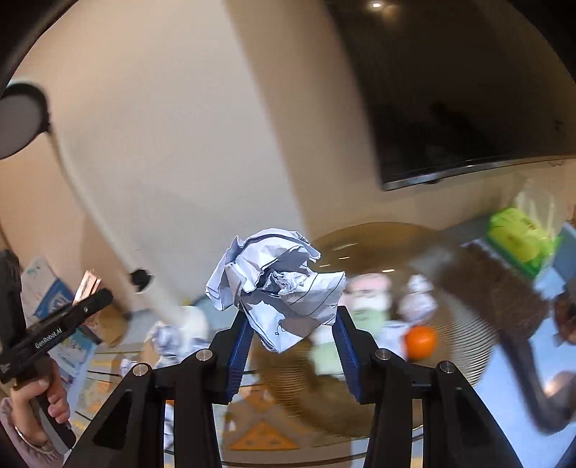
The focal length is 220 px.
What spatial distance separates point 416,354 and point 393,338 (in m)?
0.033

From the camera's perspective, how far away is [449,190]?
309 mm

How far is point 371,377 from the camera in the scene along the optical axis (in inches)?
2.62

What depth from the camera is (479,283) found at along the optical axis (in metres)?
0.189

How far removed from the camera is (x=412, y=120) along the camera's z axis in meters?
0.157

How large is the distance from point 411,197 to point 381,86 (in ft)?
0.727

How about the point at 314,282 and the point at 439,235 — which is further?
the point at 439,235

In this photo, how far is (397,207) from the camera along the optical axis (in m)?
0.329

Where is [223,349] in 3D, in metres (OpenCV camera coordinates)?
(-0.027, 0.040, 0.081)

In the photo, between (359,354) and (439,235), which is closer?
(359,354)

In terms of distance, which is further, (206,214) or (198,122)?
(206,214)

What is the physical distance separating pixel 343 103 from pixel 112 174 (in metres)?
0.358

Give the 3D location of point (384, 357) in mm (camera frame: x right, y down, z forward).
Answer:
(36, 40, 72)

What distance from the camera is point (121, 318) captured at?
0.411 m

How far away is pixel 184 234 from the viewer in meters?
0.334

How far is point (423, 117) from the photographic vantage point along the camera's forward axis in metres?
0.154

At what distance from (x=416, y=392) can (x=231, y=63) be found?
32.9 centimetres
